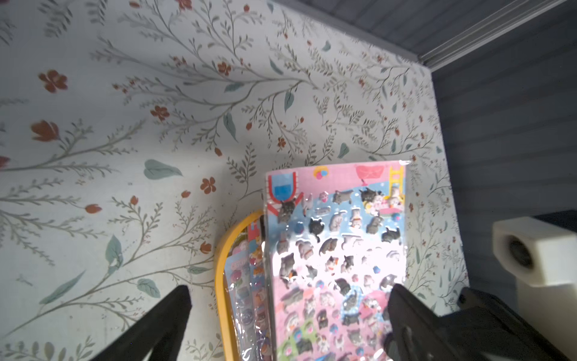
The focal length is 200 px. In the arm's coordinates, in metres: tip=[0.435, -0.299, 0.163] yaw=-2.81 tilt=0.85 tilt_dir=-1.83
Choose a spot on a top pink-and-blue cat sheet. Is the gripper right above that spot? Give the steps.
Top pink-and-blue cat sheet: at (335, 208)
Going straight down, the gripper lands at: (230, 264)
Gap right in the picture ≈ 0.038 m
Gap up in the picture ≈ 0.040 m
Picture right, in the arm's axes = (cos(yaw), sin(yaw)) = (cos(-2.81), sin(-2.81)) = (-0.946, -0.326)
Picture up, in the arm's axes = (-sin(yaw), cos(yaw)) = (0.326, -0.946)
Move = gap right · picture right + gap up · picture up = 0.038 · (-0.946, -0.326) + 0.040 · (0.326, -0.946) = (-0.023, -0.050) m
Target = tip + move = (0.435, -0.299) + (-0.023, -0.050) = (0.412, -0.349) m
Distance to move = √((-0.023)² + (-0.050)²) = 0.055 m
Lined up (within 0.02 m)? 0.055 ≥ 0.02, so no
